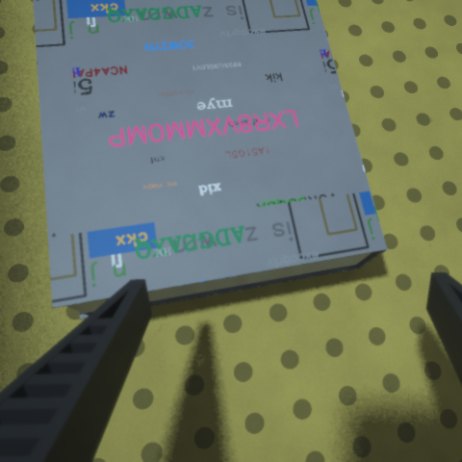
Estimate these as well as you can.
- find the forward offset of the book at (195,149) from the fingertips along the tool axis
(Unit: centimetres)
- About 6.3cm.
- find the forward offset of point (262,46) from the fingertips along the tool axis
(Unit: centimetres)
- About 10.4cm.
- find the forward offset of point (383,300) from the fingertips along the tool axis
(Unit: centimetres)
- About 5.9cm.
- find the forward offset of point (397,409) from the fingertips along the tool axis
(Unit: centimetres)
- About 2.5cm.
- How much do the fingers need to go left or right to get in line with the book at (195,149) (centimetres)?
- Left by 3.8cm.
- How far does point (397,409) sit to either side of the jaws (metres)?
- Right by 0.050m.
